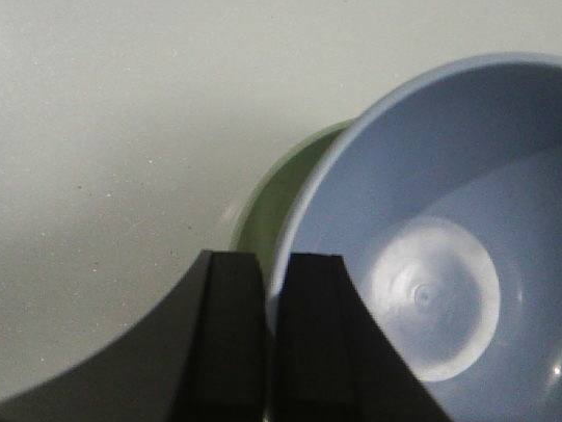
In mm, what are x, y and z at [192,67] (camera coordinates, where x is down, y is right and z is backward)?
(-72, -44, -250)

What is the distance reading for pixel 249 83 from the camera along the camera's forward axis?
25.4 cm

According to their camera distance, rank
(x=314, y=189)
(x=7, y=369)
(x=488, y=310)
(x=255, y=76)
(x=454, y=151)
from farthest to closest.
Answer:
(x=255, y=76) → (x=7, y=369) → (x=488, y=310) → (x=454, y=151) → (x=314, y=189)

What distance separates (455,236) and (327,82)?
0.121 meters

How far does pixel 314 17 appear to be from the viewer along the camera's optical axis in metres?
0.263

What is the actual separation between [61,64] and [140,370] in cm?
20.7

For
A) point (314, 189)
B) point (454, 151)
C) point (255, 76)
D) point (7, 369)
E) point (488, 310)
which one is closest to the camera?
point (314, 189)

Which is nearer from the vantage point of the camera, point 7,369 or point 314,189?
point 314,189

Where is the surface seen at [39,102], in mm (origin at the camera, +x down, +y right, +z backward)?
(-51, -113, -235)

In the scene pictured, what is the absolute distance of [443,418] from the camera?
0.234 ft

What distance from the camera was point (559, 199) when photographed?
163 mm

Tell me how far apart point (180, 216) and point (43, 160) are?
6.8 centimetres

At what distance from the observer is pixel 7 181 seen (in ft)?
0.756

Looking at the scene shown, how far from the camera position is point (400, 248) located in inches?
6.73

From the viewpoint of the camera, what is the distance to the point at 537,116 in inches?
5.75

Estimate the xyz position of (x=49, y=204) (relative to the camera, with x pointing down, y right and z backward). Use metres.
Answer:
(-0.003, -0.106, -0.233)

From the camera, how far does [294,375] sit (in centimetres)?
7.9

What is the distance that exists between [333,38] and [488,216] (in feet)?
0.452

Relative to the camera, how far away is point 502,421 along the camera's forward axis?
0.167 metres

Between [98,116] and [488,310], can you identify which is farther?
[98,116]

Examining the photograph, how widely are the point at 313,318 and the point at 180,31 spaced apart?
0.654ft

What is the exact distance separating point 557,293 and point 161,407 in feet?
0.488

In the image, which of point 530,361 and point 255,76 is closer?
point 530,361
